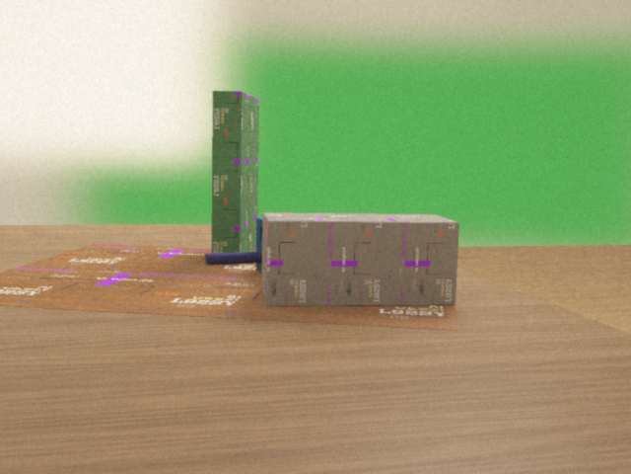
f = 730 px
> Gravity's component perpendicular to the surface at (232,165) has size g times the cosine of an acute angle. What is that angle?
~90°
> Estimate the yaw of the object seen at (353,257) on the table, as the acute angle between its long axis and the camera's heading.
~82°
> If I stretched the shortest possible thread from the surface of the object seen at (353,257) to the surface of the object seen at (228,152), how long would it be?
~14.2cm
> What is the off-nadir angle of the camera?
~83°
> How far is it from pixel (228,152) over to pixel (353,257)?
~25.1cm
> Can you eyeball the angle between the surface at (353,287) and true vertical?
~0°
